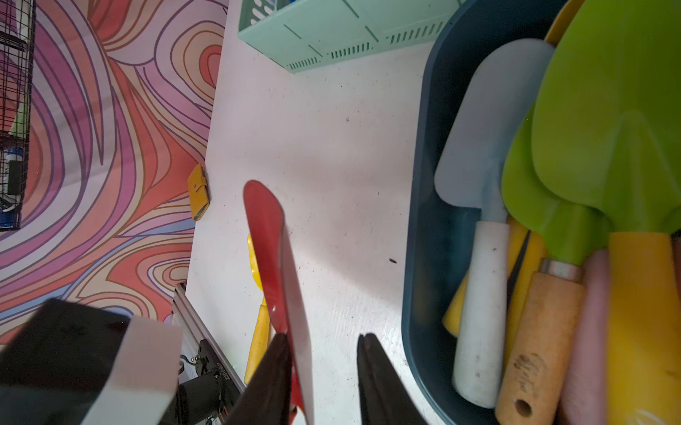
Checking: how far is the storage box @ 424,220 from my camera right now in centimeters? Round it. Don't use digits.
sixteen centimetres
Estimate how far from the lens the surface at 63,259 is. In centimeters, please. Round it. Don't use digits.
forty-eight centimetres
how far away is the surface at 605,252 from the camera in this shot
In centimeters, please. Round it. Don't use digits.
twelve centimetres
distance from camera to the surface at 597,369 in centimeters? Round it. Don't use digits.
twelve centimetres
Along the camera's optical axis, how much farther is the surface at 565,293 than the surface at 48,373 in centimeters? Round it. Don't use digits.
five centimetres
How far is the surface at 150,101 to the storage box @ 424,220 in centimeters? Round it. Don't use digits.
sixty-two centimetres
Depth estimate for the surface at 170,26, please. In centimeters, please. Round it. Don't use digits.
fifty-one centimetres
